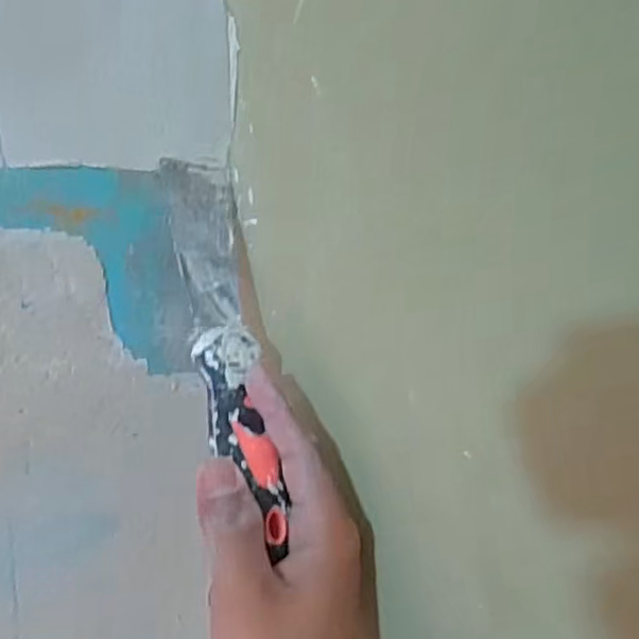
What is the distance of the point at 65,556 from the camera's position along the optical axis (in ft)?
1.063

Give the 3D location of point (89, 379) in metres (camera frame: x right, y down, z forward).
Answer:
(-0.109, 0.028, 0.317)

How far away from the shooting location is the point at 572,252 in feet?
1.276

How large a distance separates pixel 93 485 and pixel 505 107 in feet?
1.114

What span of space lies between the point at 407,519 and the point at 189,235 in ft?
0.544

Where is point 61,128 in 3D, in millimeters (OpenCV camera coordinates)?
(-112, -83, 290)

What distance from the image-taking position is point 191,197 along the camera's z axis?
32.7 centimetres

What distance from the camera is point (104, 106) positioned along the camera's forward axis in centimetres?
30.2

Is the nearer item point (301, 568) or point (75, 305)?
point (301, 568)

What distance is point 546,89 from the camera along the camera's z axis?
1.369ft

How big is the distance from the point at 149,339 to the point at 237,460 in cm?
8.7

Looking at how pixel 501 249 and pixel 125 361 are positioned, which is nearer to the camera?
pixel 125 361

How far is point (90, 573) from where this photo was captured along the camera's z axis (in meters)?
0.335

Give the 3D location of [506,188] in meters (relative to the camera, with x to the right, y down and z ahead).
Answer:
(0.122, -0.085, 0.434)

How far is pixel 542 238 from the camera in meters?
0.407

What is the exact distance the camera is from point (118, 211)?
31.2 cm

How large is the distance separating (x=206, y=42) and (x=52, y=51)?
7.6 centimetres

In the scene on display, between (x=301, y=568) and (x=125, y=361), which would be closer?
(x=301, y=568)

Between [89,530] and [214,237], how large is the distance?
157 mm

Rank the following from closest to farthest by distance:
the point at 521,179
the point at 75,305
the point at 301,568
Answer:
1. the point at 301,568
2. the point at 75,305
3. the point at 521,179

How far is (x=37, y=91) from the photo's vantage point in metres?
0.282

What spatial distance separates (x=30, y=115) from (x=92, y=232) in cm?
5.6

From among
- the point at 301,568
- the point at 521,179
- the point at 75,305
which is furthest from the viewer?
the point at 521,179
